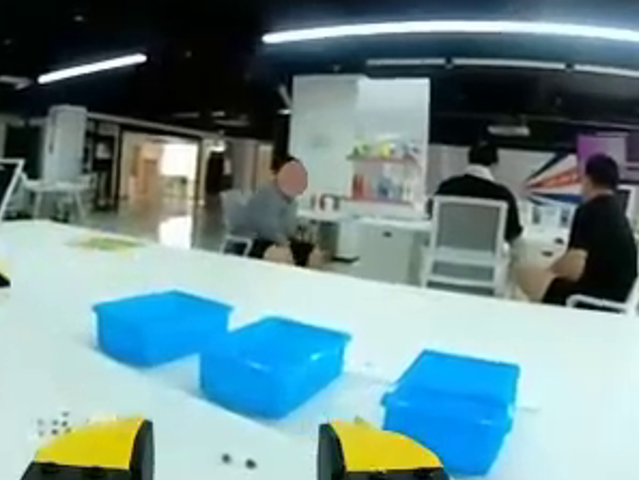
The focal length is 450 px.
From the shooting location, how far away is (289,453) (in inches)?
14.98

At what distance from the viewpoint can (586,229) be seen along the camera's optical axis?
6.318ft

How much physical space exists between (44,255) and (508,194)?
243.6cm

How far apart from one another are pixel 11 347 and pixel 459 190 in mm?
2570

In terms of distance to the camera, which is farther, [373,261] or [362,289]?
[373,261]

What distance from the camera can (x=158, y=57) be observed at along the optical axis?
14.232ft

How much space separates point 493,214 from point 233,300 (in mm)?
2054

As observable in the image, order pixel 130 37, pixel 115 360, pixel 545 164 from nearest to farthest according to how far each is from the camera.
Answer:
1. pixel 115 360
2. pixel 130 37
3. pixel 545 164

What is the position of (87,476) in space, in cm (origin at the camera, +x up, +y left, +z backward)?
(-5.0, 4.5, -7.5)

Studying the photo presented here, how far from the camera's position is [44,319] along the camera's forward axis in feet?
2.00

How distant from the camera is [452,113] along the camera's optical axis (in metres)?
5.26

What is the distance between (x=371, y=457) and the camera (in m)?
0.09

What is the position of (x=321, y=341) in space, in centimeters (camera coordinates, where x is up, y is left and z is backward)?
(-13.2, -0.5, -58.5)

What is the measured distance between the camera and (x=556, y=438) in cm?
41.4

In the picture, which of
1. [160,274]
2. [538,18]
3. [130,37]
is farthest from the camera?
[130,37]

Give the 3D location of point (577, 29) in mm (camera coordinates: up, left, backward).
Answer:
(1730, -2344, -3188)

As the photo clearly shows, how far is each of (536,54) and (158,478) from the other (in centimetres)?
524.5

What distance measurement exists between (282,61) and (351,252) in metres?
2.42

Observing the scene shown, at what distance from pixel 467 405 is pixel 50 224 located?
175.6cm

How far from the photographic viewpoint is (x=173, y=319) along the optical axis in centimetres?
69.3

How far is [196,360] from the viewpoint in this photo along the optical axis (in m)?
0.56

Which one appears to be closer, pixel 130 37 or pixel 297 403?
pixel 297 403

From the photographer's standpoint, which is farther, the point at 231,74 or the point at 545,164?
the point at 545,164
